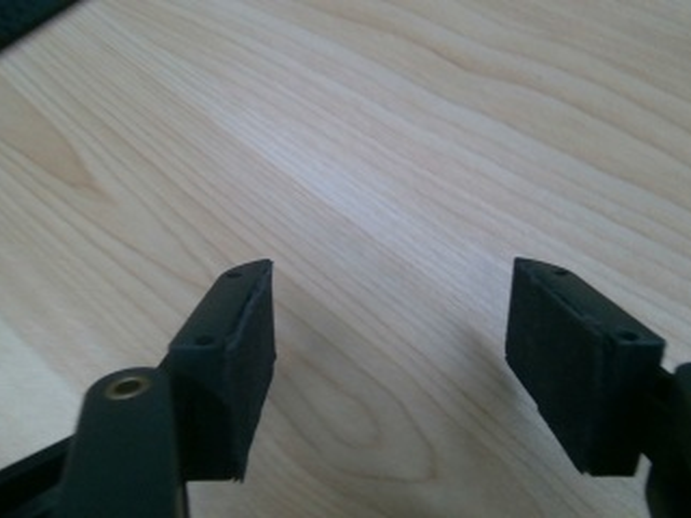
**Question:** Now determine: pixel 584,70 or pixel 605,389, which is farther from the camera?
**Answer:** Pixel 584,70.

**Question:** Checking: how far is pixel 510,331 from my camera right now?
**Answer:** 10.7cm.

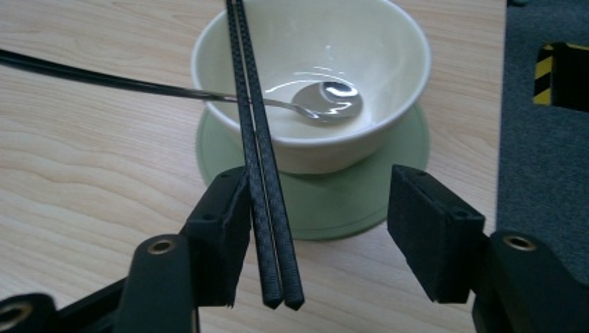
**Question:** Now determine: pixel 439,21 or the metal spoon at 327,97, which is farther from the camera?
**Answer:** Pixel 439,21.

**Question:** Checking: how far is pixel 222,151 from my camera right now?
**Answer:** 20.7cm.

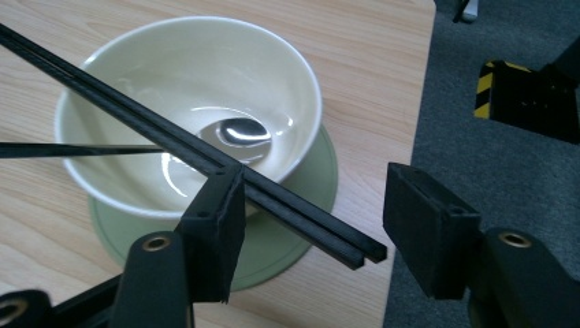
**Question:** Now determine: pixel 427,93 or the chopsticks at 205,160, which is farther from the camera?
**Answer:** Pixel 427,93.

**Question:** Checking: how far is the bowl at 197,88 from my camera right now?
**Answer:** 19.3cm.

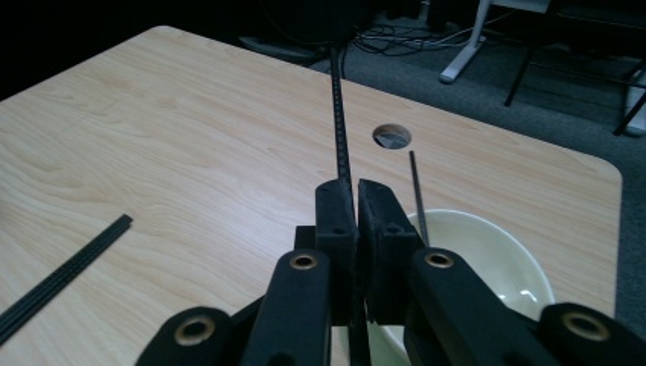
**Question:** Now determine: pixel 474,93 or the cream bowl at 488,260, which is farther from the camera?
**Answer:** Pixel 474,93.

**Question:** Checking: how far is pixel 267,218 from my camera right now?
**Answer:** 34.7cm.

